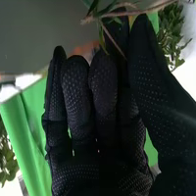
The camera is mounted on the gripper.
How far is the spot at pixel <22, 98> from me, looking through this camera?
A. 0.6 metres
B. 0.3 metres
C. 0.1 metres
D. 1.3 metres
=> D.
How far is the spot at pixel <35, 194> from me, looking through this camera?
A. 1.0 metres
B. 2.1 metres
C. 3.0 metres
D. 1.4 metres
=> D.
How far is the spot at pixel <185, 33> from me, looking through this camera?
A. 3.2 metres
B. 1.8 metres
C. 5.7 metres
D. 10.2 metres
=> A.
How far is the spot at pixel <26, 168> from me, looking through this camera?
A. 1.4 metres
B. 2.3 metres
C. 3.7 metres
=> A.
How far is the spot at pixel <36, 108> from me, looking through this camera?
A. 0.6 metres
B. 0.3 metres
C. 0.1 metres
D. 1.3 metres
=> D.
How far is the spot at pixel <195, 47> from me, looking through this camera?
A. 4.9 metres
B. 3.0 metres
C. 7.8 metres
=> B.
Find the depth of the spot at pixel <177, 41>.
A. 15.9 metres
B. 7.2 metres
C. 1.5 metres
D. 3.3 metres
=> D.
